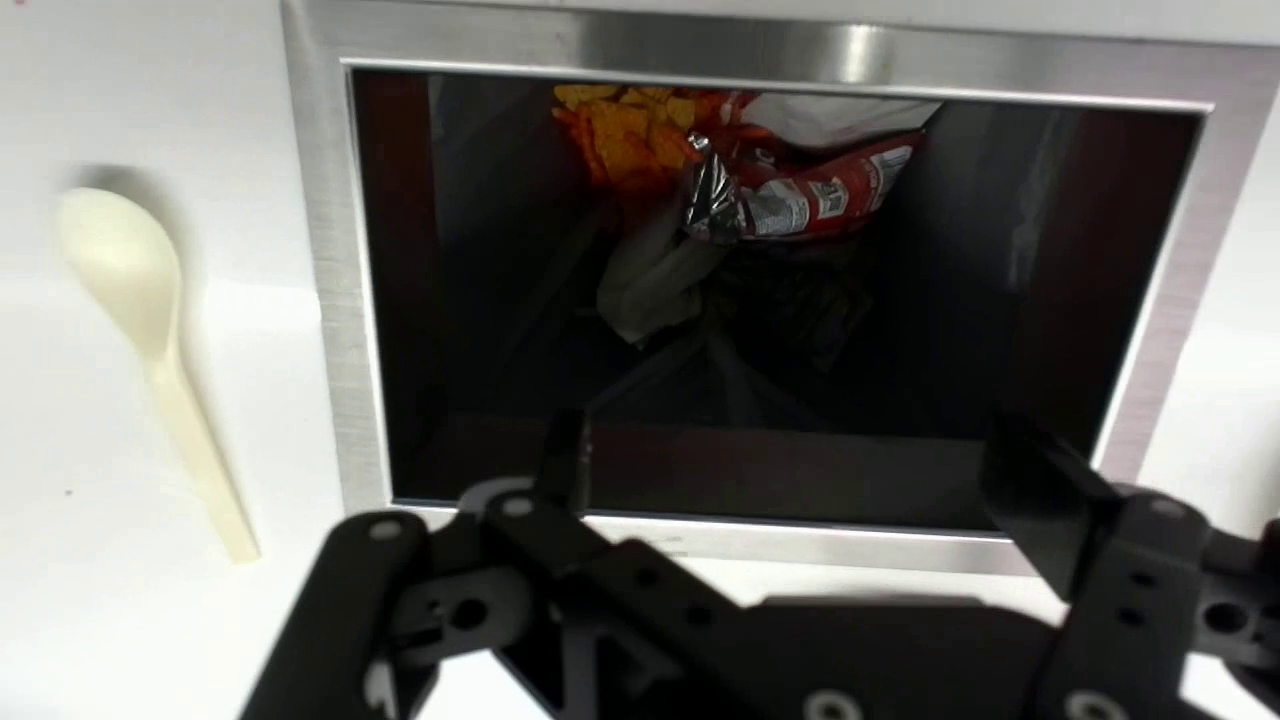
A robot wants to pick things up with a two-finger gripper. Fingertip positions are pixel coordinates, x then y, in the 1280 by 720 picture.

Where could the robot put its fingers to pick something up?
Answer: [[126, 375], [226, 381]]

